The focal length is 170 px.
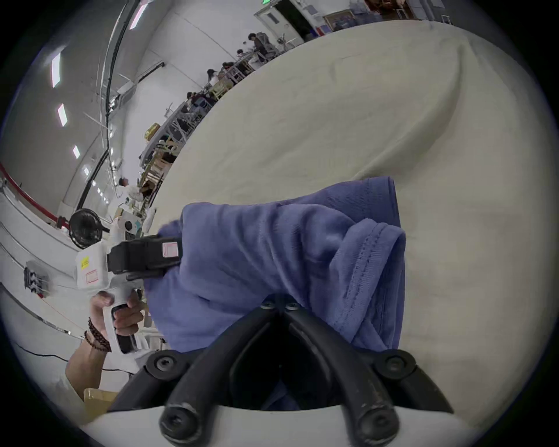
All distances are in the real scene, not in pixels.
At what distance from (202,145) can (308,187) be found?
0.54 metres

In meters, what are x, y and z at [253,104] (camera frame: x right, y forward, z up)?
(-0.070, 0.372, 0.322)

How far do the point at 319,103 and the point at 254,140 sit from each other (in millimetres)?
122

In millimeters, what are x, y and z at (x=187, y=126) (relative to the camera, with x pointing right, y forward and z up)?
(-4259, 6073, 4538)

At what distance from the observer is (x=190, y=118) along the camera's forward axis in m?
5.32

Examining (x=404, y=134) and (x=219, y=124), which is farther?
(x=219, y=124)

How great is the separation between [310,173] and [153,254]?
0.19m

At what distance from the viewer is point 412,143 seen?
95 mm

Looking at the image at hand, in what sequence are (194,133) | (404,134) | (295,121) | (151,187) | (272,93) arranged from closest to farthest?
(404,134)
(295,121)
(272,93)
(194,133)
(151,187)

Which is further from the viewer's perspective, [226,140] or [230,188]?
[226,140]

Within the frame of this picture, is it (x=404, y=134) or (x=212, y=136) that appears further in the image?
(x=212, y=136)

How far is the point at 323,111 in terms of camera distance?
17.8cm

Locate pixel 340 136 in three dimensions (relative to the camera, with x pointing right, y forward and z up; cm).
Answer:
(6.1, 14.5, 8.8)

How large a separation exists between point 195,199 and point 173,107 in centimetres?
1095.3

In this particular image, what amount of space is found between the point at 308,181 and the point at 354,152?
0.161 feet

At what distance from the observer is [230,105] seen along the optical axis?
1.947 ft

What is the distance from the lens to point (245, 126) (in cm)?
31.6

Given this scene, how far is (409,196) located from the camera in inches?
3.48

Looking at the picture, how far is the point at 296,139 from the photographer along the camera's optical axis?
18.6cm

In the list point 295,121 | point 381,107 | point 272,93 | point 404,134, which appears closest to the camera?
point 404,134

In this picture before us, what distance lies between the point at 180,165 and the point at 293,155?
67.9 cm

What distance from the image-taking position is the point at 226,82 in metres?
3.62

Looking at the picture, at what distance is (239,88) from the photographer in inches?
30.74
